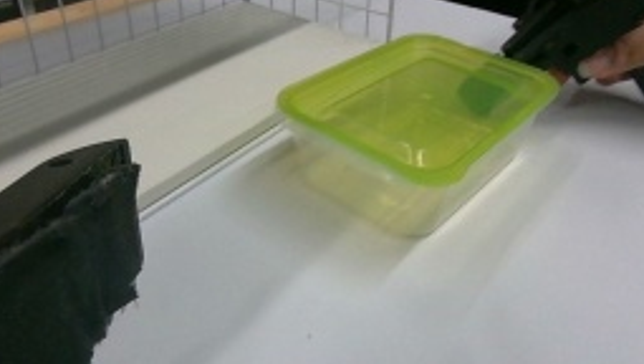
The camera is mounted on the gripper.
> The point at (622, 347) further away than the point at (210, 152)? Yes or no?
No
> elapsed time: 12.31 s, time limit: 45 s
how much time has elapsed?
12.31 s
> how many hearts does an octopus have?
three
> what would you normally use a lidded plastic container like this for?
it's normally used for storing food.
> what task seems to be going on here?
handling a plastic container
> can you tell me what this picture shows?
a clear plastic container with a see-through green lid sits on a white surface, with dark gripper parts at the left and upper right and a wire rack behind it.
